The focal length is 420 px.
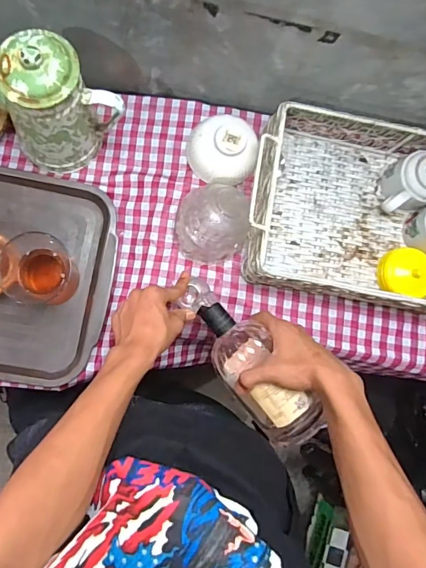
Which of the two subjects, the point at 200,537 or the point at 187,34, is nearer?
the point at 200,537

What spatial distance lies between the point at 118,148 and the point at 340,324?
17.29 inches

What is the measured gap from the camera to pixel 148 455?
16.98 inches

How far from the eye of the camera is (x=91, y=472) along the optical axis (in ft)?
1.195

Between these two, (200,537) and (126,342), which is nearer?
(200,537)

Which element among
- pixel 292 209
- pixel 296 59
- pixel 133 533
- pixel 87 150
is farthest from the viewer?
pixel 292 209

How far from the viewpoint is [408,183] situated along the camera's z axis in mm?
647

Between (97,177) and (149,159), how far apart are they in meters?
0.086

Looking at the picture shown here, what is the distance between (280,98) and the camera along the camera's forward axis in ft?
2.039

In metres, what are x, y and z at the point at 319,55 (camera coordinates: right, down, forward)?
(0.132, -0.288, 0.525)

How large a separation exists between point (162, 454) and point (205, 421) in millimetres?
104

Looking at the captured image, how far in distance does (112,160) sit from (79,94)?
0.520 ft

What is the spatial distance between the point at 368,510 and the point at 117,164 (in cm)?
54.4

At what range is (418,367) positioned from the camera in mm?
693

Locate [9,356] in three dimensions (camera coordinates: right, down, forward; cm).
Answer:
(-29.7, 10.5, 59.3)

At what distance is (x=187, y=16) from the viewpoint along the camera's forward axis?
1.555 feet

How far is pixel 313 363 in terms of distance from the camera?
0.499m

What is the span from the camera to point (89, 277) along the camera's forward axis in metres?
0.626

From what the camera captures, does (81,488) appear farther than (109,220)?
No

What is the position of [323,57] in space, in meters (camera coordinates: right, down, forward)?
(0.138, -0.287, 0.527)

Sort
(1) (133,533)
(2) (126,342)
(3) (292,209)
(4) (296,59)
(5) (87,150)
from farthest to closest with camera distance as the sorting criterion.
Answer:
(3) (292,209) → (5) (87,150) → (4) (296,59) → (2) (126,342) → (1) (133,533)

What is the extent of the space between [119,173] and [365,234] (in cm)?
39.8

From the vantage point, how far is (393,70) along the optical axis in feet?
1.763
